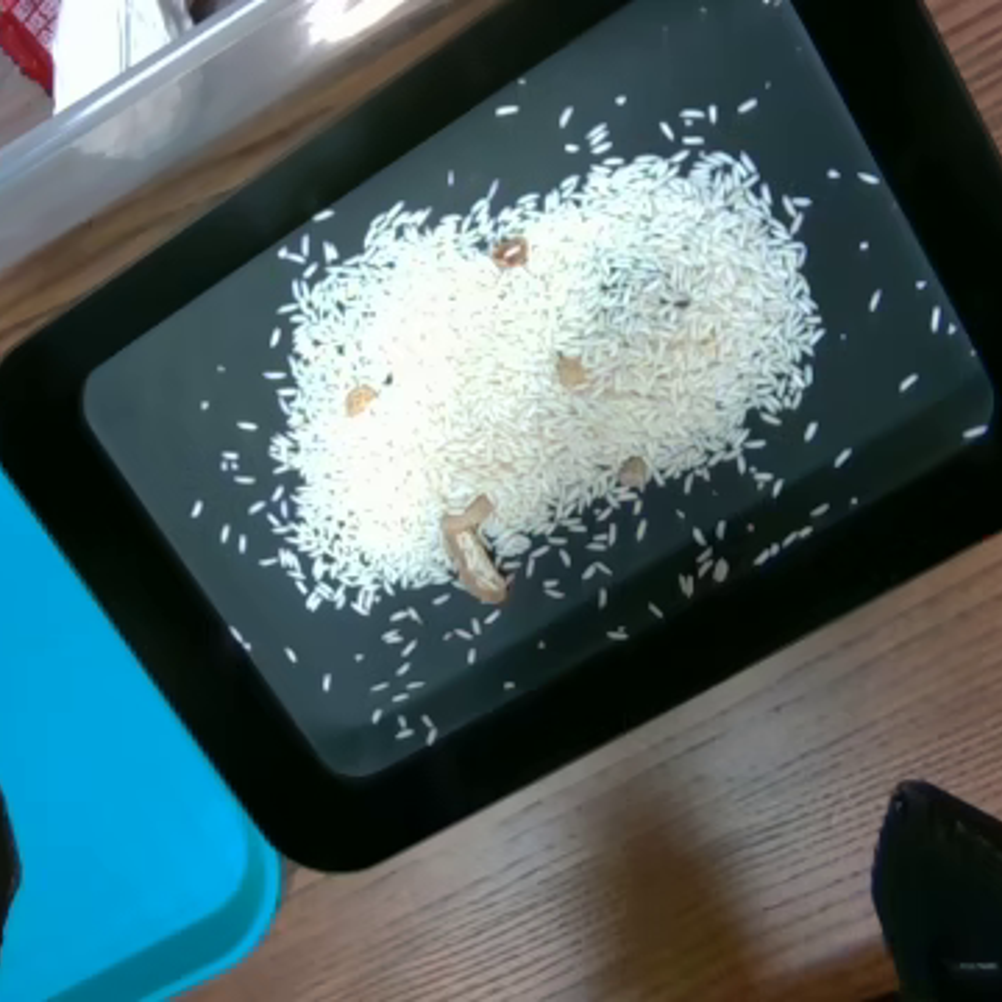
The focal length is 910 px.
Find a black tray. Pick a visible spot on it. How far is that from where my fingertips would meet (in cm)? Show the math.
Where the fingertips would meet: at (438, 829), depth ≈ 9.5 cm
Black tray: at (104, 432), depth ≈ 29.8 cm
Ahead = object depth - fingertip depth = 29.8 - 9.5 = 20.3 cm
Right of the fingertips ≈ -11.1 cm
Down from the fingertips ≈ -5.6 cm
Total distance = √(ahead² + right² + down²) = √(20.3² + (-11.1)² + (-5.6)²) = 23.8 cm
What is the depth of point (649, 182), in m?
0.269
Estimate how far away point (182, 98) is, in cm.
21.1
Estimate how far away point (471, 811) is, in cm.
27.9
